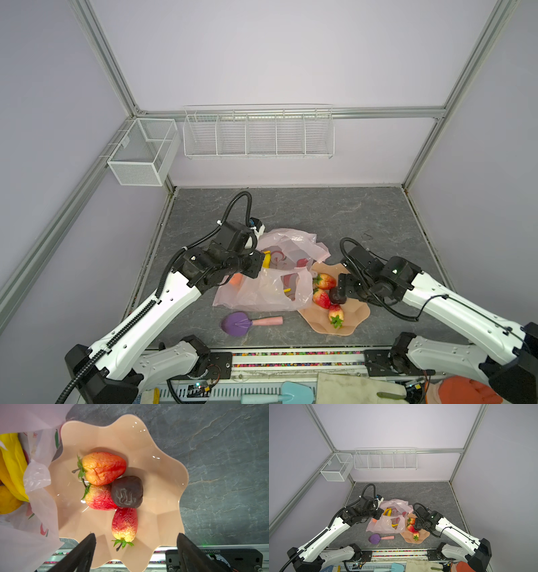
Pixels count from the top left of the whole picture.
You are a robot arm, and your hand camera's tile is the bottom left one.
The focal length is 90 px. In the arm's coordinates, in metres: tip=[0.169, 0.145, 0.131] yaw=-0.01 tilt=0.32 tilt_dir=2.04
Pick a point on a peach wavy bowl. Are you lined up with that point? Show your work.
Peach wavy bowl: pixel (160, 477)
Spot straight below the gripper: (142, 499)
Offset right in the image ≈ 0.031 m
Offset up in the image ≈ 0.050 m
Image right, in the arm's axes = (cos(yaw), sin(yaw)) = (cos(-0.01), sin(-0.01)) = (1.000, -0.010)
Image up, in the arm's axes = (-sin(yaw), cos(yaw)) = (0.010, 1.000)
Move = offset right · image right + offset up · image up = 0.031 · (1.000, -0.010) + 0.050 · (0.010, 1.000) = (0.032, 0.050) m
New position = tip + move = (0.169, 0.145) + (0.032, 0.050) = (0.201, 0.195) m
Distance to move = √(0.032² + 0.050²) = 0.059 m
Lined up (within 0.02 m)? 0.059 ≥ 0.02, so no
